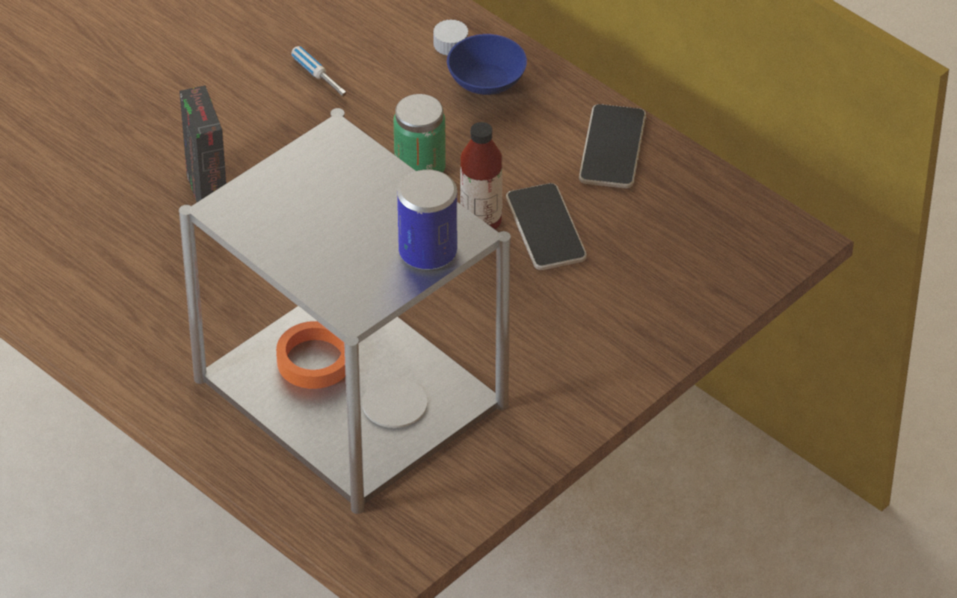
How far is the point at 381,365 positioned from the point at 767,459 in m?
1.033

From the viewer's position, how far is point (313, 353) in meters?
4.589

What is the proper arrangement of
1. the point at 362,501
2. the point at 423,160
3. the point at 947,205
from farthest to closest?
the point at 947,205 > the point at 423,160 > the point at 362,501

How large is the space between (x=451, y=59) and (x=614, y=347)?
0.586 metres

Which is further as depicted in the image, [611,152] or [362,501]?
[611,152]

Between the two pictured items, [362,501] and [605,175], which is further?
[605,175]

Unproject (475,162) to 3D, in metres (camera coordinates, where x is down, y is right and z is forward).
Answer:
(-0.187, -0.004, 4.673)

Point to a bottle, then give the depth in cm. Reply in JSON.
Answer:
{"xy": [482, 176], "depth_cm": 468.3}

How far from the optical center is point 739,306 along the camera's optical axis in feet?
15.315

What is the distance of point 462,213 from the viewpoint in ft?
14.236

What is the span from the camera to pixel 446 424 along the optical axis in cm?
450.2

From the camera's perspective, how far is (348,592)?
432.8 centimetres

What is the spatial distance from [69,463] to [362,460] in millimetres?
1067

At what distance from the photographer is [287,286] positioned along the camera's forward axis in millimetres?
4250

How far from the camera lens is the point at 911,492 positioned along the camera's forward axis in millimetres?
5362

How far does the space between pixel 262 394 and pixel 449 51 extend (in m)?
0.692

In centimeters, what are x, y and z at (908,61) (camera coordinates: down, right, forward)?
(-32.6, 59.1, 469.4)

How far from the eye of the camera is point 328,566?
14.287 ft
